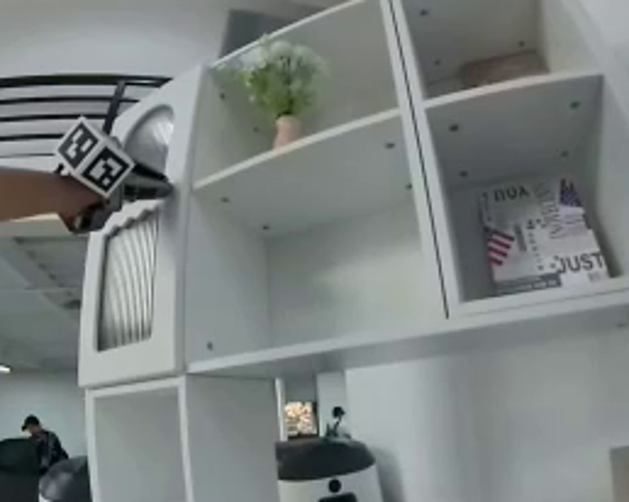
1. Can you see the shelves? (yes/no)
Yes.
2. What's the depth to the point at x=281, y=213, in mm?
756
